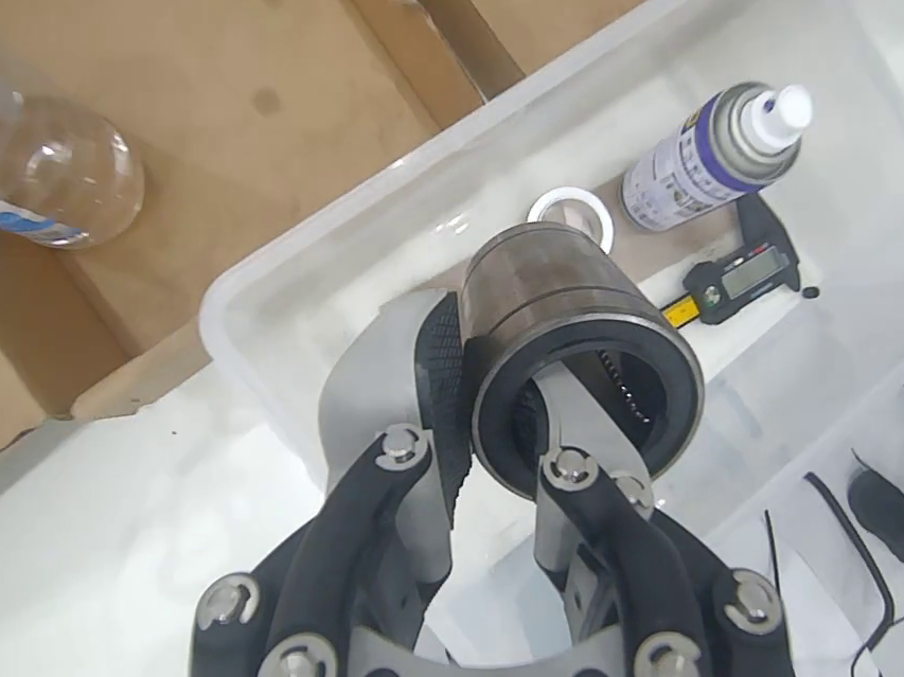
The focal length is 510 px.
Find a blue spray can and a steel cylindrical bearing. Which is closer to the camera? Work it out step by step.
Blue spray can: at (716, 164), depth ≈ 20.6 cm
Steel cylindrical bearing: at (560, 292), depth ≈ 11.7 cm
Depths: 11.7 < 20.6
Closer: steel cylindrical bearing
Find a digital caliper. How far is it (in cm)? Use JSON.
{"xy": [740, 275], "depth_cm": 28.9}
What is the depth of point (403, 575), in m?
0.090
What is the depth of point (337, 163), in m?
0.271
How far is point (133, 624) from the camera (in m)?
0.255
